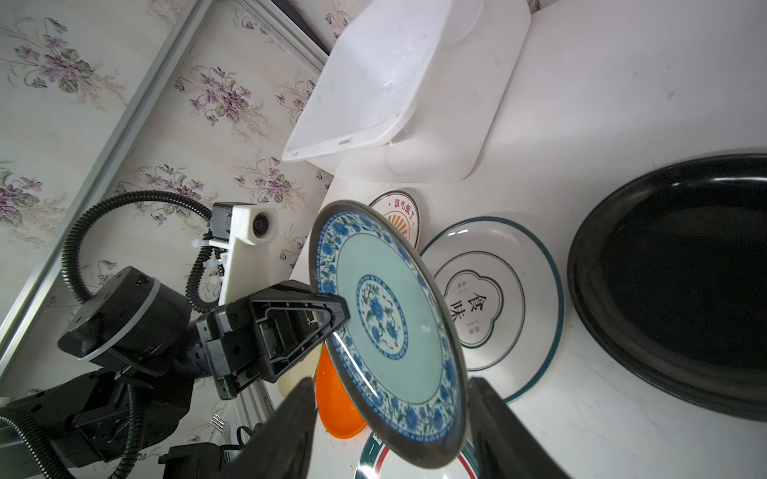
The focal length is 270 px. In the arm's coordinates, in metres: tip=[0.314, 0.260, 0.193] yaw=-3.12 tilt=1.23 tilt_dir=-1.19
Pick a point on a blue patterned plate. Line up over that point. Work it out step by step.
Blue patterned plate: at (390, 323)
Going straight down, the gripper lands at: (559, 413)
Offset right in the picture: about -0.042 m
Offset up in the picture: about 0.043 m
Picture right, in the arm's axes = (cos(yaw), sin(yaw)) = (cos(-3.12), sin(-3.12)) = (-1.000, -0.022)
Picture up, in the arm's axes = (-sin(yaw), cos(yaw)) = (0.022, -1.000)
Move = offset right * picture right + offset up * picture up = -0.042 * (-1.000, -0.022) + 0.043 * (0.022, -1.000) = (0.043, -0.042) m
Target = tip + move = (0.314, 0.260) + (0.043, -0.042) = (0.357, 0.218) m
Distance to move = sqrt(0.043^2 + (-0.042)^2) = 0.060 m
Lined up before the move (within 0.02 m)? 0.060 >= 0.02, so no
